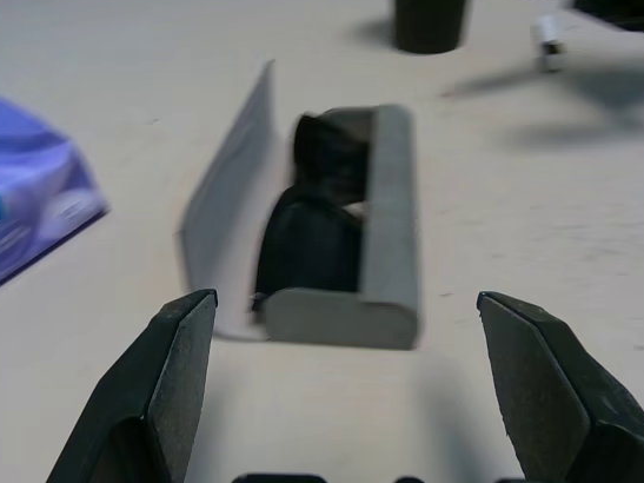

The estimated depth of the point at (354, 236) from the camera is 189 millimeters.
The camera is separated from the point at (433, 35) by 375 millimeters.
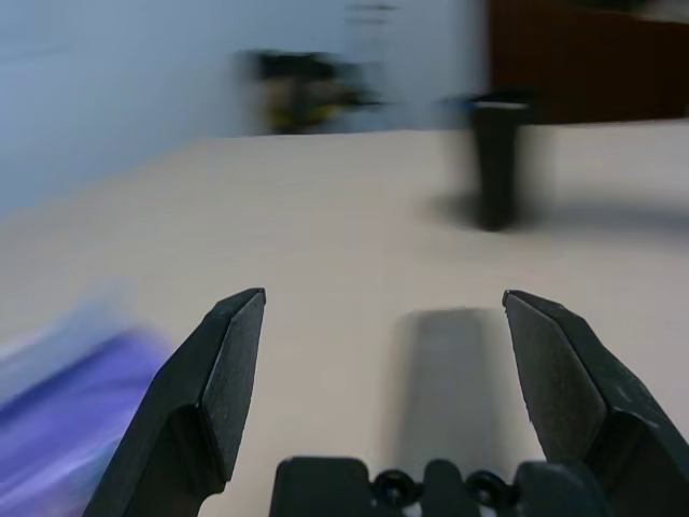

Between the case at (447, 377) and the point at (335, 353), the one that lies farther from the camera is the point at (335, 353).
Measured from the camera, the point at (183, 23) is 1435 millimeters away.
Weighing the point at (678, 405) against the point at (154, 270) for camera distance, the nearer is the point at (678, 405).
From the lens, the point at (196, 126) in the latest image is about 1553 millimeters away.
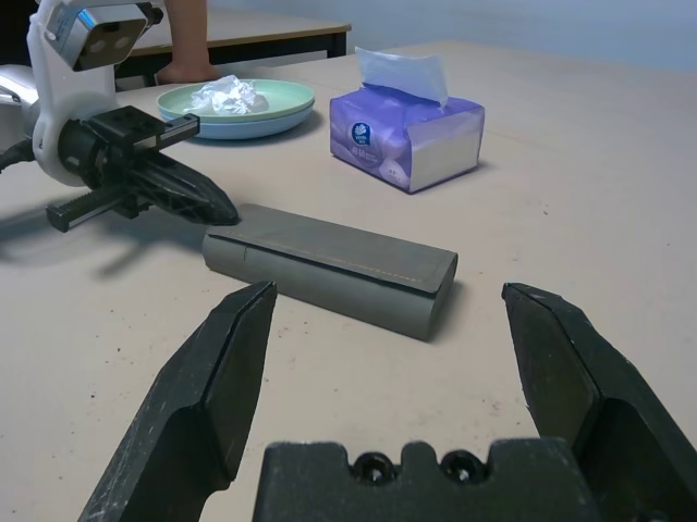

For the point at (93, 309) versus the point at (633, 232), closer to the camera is the point at (93, 309).
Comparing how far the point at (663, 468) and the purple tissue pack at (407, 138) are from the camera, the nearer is the point at (663, 468).
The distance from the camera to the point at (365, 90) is 423 millimeters.
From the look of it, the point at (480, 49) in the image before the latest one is 1876 millimeters from the camera.
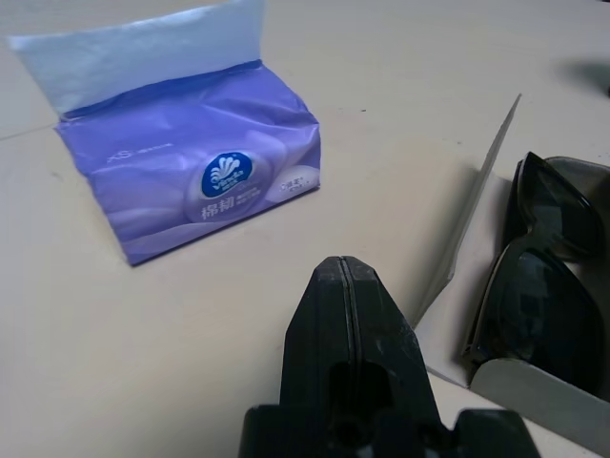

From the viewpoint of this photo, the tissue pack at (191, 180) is 173 millimeters away.
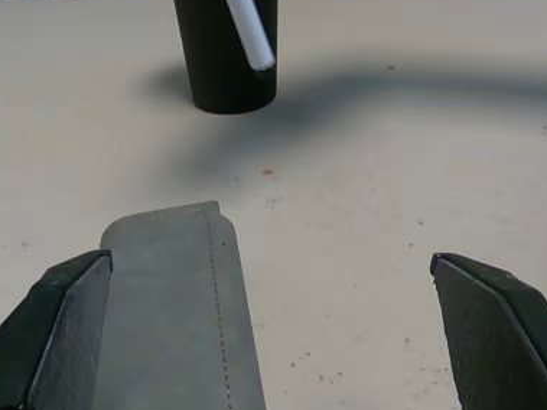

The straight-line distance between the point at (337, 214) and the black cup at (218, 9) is 147 millimeters.
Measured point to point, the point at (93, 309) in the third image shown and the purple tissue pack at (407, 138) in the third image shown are 260 millimeters apart.
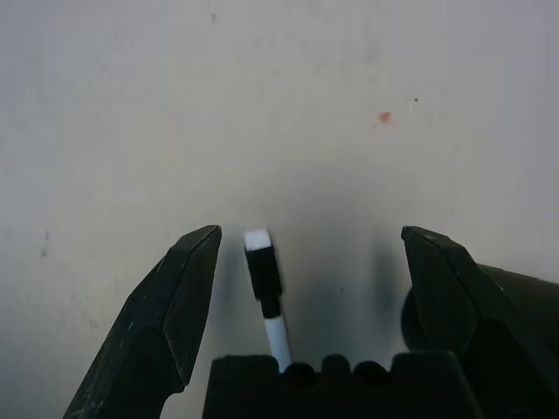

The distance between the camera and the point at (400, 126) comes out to 167 millimeters.
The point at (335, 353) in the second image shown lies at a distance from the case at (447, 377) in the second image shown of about 79 millimeters.
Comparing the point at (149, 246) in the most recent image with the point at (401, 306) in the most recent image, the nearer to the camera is the point at (149, 246) in the most recent image.
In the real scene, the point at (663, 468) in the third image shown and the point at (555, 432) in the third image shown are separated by 24 millimeters, point to point.
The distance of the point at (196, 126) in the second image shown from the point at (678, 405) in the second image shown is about 1624 millimeters.
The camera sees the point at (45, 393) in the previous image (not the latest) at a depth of 79 millimeters.
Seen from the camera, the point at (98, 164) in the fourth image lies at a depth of 157 millimeters.
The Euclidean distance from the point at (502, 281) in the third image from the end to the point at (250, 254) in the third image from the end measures 118 millimeters.
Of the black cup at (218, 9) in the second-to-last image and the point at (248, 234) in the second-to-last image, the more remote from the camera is the black cup at (218, 9) in the second-to-last image.
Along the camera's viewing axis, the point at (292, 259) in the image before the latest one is 253 millimeters out.
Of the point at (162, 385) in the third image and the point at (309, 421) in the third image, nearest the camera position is the point at (162, 385) in the third image.
